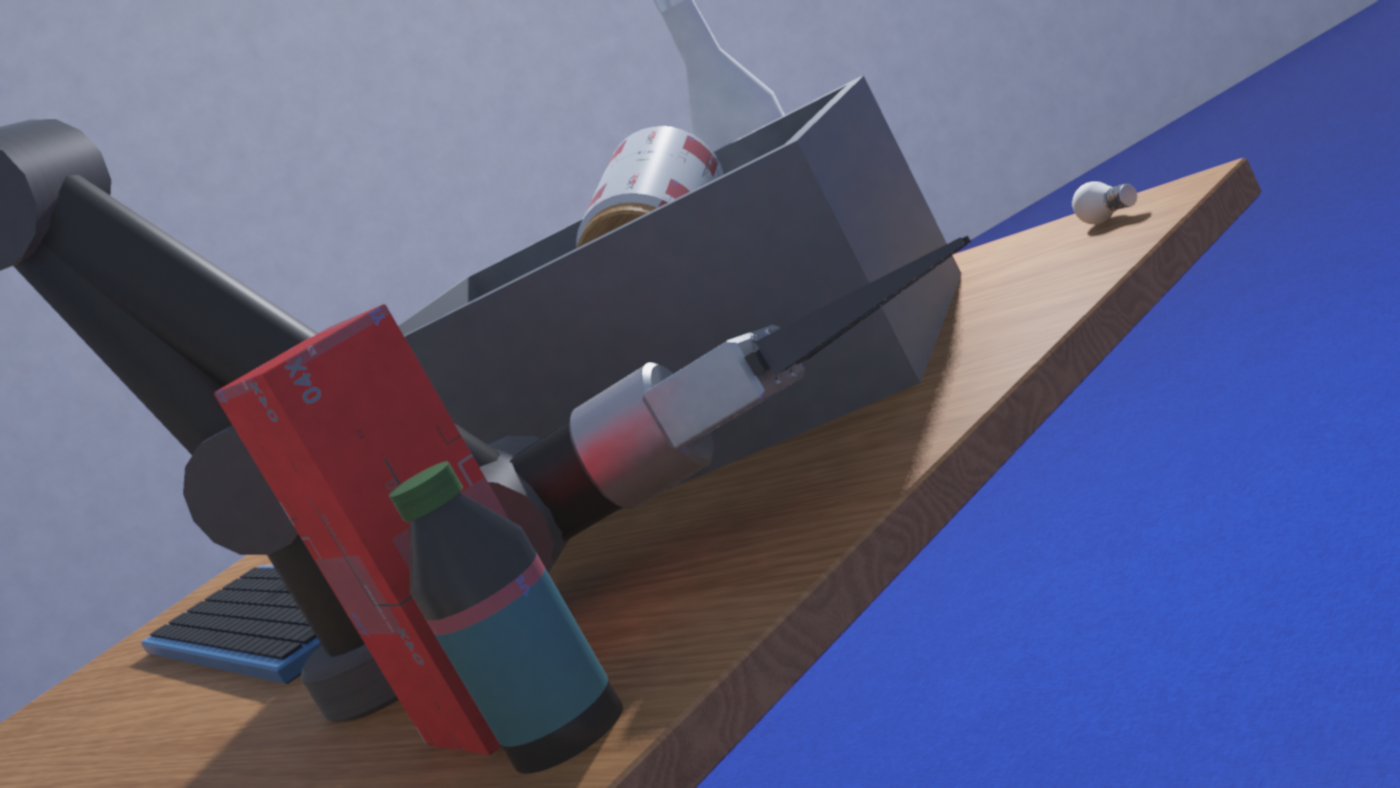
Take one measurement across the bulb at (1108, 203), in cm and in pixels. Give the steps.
True size ≈ 4.4 cm
Edge pixels: (1073, 203), (1134, 203)
Size in pixels = 1134 - 1073 = 61 px
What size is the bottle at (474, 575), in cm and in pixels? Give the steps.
True size ≈ 14.3 cm
Edge pixels: (416, 475), (578, 753)
Size in pixels = √((578 - 416)² + (753 - 475)²) = 322 px
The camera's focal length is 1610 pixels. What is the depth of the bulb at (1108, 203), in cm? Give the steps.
Distance = focal length · true size / size in pixels = 1610 · 4.4 / 61 = 116.1 cm
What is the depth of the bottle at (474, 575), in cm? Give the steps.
Distance = focal length · true size / size in pixels = 1610 · 14.3 / 322 = 71.5 cm
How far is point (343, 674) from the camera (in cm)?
92.4
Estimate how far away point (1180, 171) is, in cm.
435.7
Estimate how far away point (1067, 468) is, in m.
2.706
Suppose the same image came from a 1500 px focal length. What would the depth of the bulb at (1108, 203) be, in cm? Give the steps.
Distance = focal length · true size / size in pixels = 1500 · 4.4 / 61 = 108.2 cm
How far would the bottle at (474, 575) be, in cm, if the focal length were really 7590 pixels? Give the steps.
Distance = focal length · true size / size in pixels = 7590 · 14.3 / 322 = 337.1 cm
